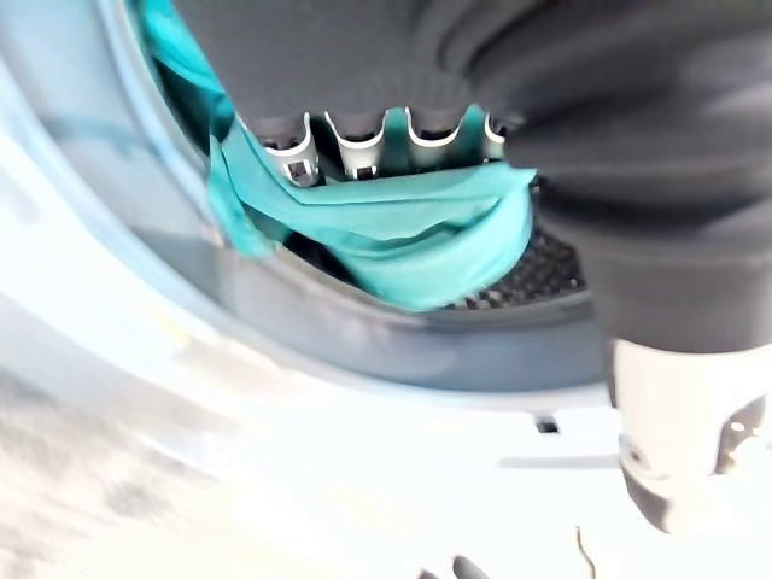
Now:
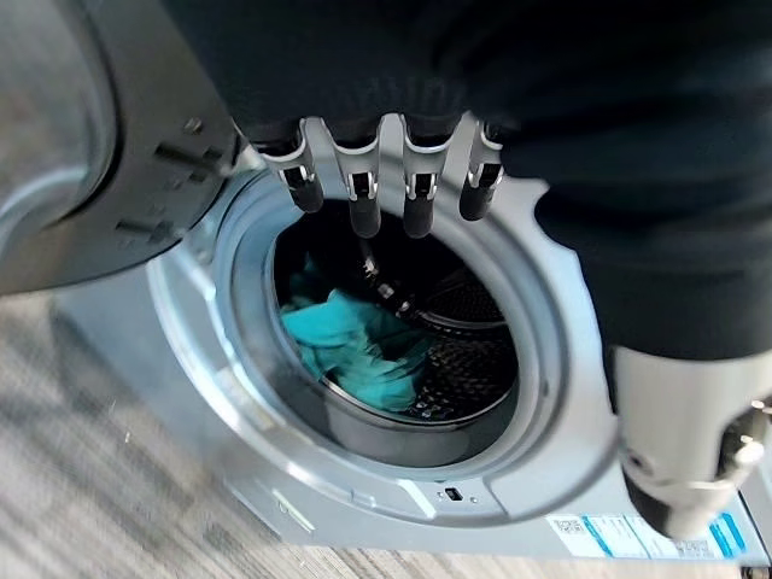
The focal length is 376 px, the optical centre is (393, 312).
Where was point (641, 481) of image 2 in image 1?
on the gripper
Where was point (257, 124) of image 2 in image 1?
on the gripper
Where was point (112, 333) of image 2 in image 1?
out of view
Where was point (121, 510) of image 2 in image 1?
out of view
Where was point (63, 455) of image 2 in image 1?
out of view
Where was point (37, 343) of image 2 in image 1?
out of view
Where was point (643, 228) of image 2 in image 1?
on the gripper
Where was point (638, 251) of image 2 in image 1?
on the gripper
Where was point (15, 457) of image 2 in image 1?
out of view
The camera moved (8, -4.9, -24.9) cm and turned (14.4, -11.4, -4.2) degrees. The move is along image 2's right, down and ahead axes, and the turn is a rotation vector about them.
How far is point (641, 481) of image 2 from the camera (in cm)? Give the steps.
Same point in image 1: it moves with the camera, so can't triangulate
Depth by eye ≈ 11.8 cm
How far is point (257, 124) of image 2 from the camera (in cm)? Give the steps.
Same point in image 1: it moves with the camera, so can't triangulate
Depth by eye ≈ 8.7 cm
